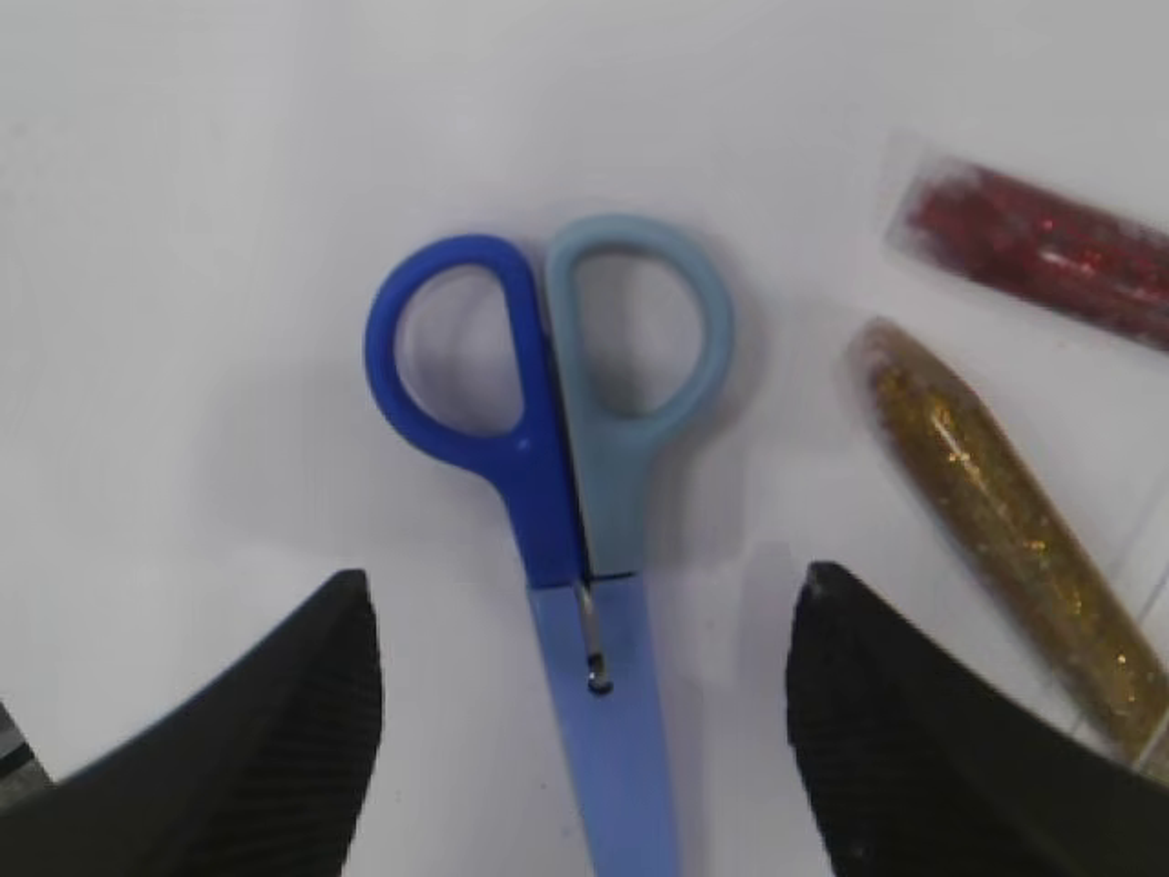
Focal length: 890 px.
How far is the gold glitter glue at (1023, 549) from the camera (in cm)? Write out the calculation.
Actual size ≈ 1.4 cm
Edge pixels: (981, 580), (1063, 522)
Apparent size = √((1063 − 981)² + (580 − 522)²) = 100 px
Depth = focal length × actual size / apparent size = 890 × 1.4 / 100 = 12.5 cm
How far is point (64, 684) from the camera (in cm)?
16.1
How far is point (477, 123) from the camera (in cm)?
12.8
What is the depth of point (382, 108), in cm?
12.8
